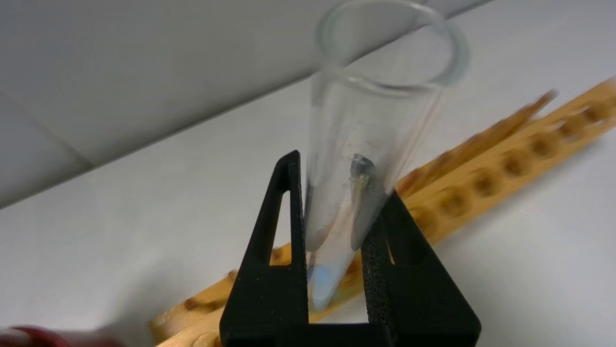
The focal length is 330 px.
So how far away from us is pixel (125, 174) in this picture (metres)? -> Somewhere near 0.312 m.
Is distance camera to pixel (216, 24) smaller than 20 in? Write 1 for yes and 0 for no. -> 1
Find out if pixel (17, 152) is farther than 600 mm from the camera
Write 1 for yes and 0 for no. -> 0
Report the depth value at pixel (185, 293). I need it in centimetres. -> Its depth is about 27.1 cm.
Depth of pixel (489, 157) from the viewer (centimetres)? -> Maybe 24.0 cm.
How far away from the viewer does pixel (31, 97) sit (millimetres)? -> Somewhere near 232 mm.
